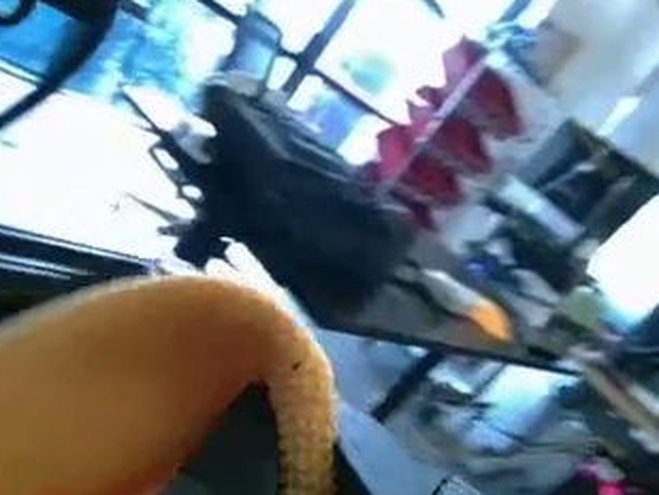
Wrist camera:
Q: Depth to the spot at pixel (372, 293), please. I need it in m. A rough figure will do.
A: 1.42 m
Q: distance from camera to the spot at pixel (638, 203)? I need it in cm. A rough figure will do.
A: 296 cm
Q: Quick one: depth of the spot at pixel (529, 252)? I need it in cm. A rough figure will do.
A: 323 cm
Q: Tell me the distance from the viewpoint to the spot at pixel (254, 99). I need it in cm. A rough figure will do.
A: 160 cm
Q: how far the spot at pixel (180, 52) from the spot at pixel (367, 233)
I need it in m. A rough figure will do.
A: 2.76 m
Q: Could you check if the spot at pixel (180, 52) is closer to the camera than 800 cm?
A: Yes
